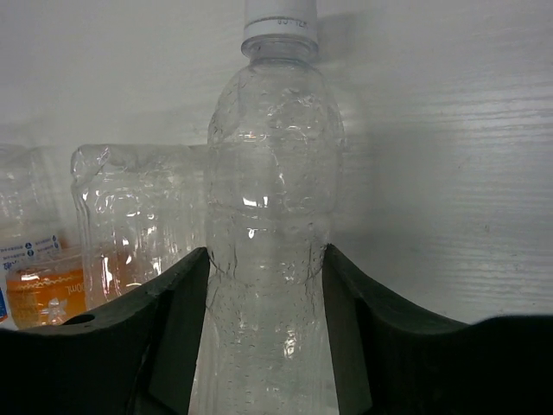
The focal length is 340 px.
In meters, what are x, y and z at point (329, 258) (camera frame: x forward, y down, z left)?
(0.131, 0.018, -0.020)

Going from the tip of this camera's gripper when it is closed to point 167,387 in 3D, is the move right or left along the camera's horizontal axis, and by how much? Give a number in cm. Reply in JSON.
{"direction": "left", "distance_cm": 2.6}

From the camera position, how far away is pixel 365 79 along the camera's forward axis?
0.161 meters

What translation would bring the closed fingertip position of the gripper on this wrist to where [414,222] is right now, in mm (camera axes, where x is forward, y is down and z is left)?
(13, -13, -70)

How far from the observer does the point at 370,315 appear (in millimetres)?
77

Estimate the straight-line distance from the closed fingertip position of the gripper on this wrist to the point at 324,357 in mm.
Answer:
80

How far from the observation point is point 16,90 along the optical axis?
25.8 centimetres

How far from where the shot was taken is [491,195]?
0.148 metres

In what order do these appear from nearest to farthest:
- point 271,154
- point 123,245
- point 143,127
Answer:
point 271,154 < point 123,245 < point 143,127

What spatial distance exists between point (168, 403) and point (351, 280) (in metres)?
0.063

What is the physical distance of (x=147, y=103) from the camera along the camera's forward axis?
0.212 m

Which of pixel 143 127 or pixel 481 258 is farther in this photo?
pixel 143 127

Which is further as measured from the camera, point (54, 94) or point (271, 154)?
point (54, 94)

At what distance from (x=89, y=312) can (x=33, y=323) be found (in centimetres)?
15.0

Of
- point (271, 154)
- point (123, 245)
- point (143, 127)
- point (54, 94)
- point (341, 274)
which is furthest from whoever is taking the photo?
point (54, 94)

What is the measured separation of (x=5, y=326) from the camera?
0.218 metres

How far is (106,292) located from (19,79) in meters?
0.193

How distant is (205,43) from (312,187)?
0.368ft

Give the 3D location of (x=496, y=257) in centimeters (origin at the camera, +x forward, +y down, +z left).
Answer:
(15.1, 2.1, -9.8)

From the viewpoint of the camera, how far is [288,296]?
14.3 centimetres

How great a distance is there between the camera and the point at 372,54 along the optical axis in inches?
6.21

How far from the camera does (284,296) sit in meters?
0.143

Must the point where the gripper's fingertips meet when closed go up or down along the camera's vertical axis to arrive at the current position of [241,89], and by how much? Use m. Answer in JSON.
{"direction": "up", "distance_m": 0.068}

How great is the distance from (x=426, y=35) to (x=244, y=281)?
132 mm

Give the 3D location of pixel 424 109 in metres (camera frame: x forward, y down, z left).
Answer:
(0.153, -0.045, -0.066)

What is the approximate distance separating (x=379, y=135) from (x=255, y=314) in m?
0.100

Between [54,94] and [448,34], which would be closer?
[448,34]
